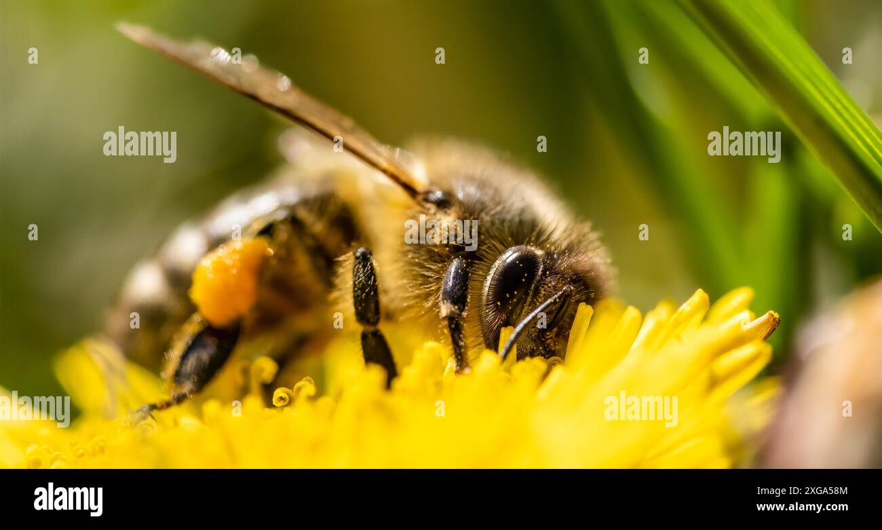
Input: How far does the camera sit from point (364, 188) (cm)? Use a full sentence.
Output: In camera coordinates, point (364, 188) has a depth of 3.3 centimetres.
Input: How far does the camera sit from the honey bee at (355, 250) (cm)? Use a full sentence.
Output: In camera coordinates, the honey bee at (355, 250) has a depth of 3.1 centimetres.
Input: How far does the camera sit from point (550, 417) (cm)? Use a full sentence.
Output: In camera coordinates, point (550, 417) has a depth of 2.6 centimetres.
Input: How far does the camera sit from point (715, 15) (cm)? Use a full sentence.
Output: In camera coordinates, point (715, 15) has a depth of 2.6 centimetres.
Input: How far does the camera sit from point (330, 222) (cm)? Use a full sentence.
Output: In camera coordinates, point (330, 222) has a depth of 3.3 centimetres.
